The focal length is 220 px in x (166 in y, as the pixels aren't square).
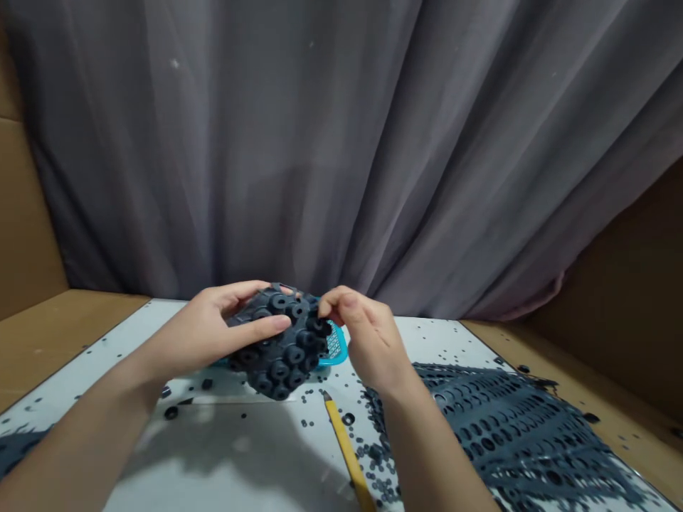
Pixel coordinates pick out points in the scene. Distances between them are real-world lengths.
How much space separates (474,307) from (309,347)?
59.5cm

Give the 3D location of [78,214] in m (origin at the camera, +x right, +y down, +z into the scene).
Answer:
(-0.510, -0.108, 0.355)

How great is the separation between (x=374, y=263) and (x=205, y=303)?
356 millimetres

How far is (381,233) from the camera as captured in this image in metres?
0.429

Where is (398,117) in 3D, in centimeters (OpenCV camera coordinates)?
(8.1, -26.6, 32.9)

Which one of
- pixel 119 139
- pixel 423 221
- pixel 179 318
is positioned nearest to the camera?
pixel 179 318

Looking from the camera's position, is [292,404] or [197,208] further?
[197,208]

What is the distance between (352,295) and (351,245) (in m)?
0.299

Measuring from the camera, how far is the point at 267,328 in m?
0.156

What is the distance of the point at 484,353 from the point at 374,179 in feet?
1.776

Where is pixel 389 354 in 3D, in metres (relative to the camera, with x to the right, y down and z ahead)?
(0.033, 0.094, 0.171)

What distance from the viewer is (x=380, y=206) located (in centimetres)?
40.2

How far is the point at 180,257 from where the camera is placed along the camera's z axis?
421mm

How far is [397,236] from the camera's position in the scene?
48.5cm

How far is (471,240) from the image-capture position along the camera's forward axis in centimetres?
52.1

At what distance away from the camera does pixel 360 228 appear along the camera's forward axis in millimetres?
434

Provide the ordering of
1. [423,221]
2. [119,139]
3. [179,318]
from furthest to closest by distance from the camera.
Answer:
[423,221], [119,139], [179,318]

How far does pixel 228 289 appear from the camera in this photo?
0.562 feet

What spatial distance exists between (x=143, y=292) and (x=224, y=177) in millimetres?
395

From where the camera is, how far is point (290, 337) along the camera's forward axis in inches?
7.34

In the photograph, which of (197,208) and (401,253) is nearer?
(197,208)

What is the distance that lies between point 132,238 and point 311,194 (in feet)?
1.253

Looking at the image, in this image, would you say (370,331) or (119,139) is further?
(119,139)
